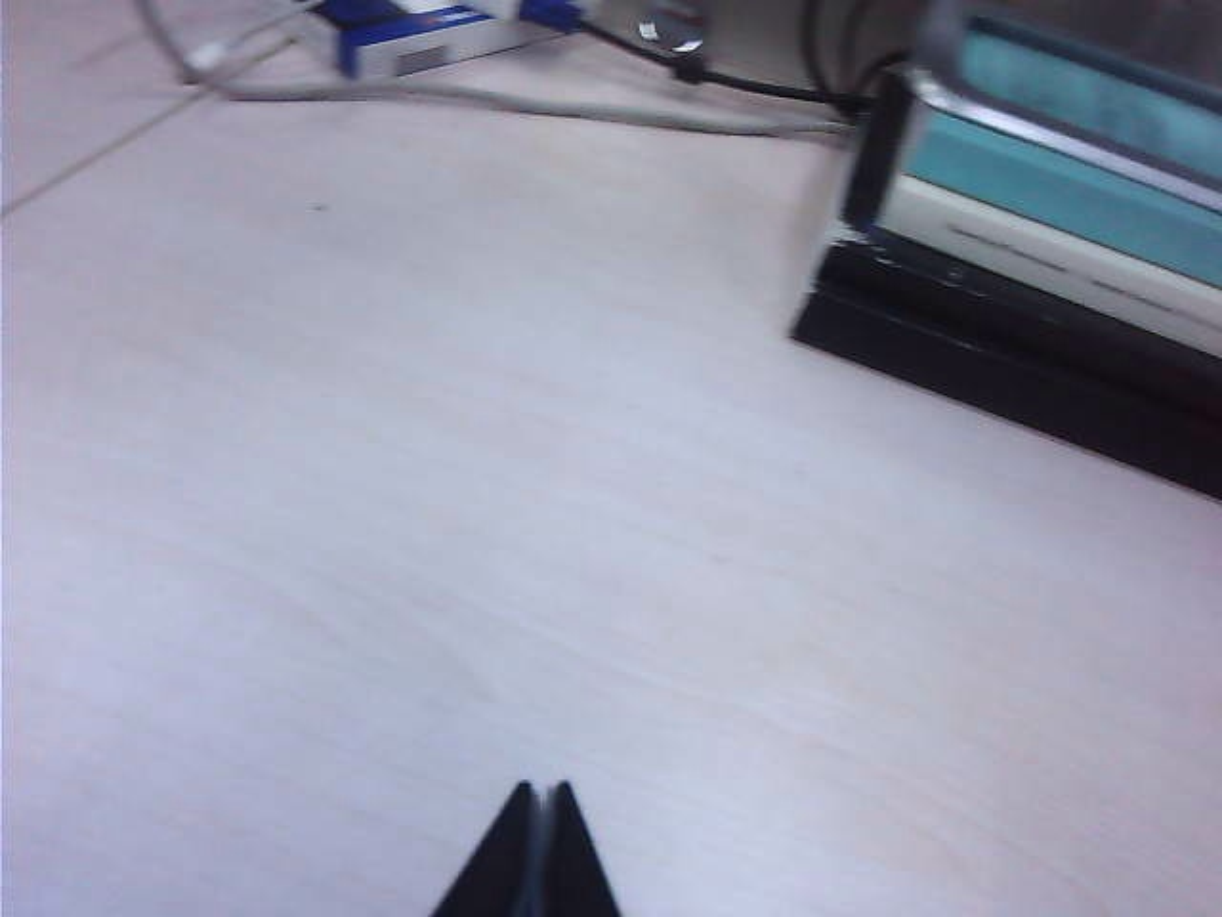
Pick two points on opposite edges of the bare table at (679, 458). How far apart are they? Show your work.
Physical span: about 42.8 cm
Edges: (12, 458), (1093, 458)
Apparent span = 1093 - 12 = 1081 px
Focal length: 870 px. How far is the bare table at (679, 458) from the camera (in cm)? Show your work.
Distance = focal length * physical span / apparent span = 870 * 42.8 / 1081 = 34.4 cm
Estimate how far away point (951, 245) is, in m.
0.39
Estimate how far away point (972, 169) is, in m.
0.38
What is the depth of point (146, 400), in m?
0.31
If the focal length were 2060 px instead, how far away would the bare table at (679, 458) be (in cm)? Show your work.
Distance = focal length * physical span / apparent span = 2060 * 42.8 / 1081 = 81.6 cm
